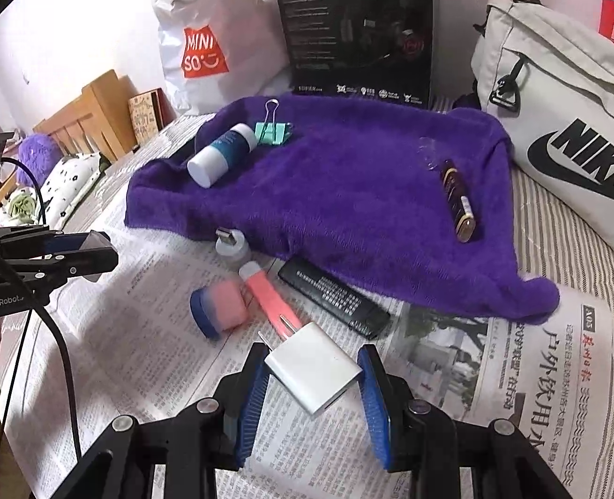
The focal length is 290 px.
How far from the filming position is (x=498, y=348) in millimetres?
144

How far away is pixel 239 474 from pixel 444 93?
52.9 centimetres

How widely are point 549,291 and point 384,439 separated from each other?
0.147 meters

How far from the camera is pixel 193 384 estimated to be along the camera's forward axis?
160 mm

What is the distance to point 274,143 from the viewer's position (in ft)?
1.026

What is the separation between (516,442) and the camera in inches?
1.94

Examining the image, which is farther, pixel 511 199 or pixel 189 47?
pixel 189 47

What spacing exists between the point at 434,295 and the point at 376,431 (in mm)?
104

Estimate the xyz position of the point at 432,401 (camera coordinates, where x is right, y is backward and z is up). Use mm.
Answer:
(71, -134, -84)

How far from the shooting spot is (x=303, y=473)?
11.8 centimetres

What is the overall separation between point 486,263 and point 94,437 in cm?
29.8

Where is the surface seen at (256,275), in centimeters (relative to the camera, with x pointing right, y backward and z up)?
(-3.5, -19.5, -1.7)

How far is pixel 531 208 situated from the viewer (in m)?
0.214

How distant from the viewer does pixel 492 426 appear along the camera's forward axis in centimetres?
5.9

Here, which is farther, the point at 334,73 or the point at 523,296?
the point at 334,73

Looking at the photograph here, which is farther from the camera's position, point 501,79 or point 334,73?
point 334,73

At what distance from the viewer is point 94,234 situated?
0.581 ft
